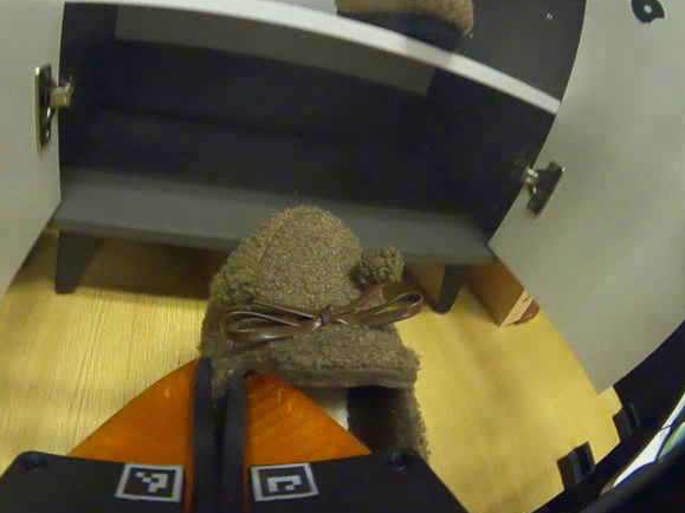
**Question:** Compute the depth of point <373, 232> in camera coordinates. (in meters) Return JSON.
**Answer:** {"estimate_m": 0.429}

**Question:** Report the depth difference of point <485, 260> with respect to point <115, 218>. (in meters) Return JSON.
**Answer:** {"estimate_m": 0.199}

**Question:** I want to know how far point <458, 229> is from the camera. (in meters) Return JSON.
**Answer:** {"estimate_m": 0.509}

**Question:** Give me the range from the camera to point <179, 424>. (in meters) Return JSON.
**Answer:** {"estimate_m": 0.089}

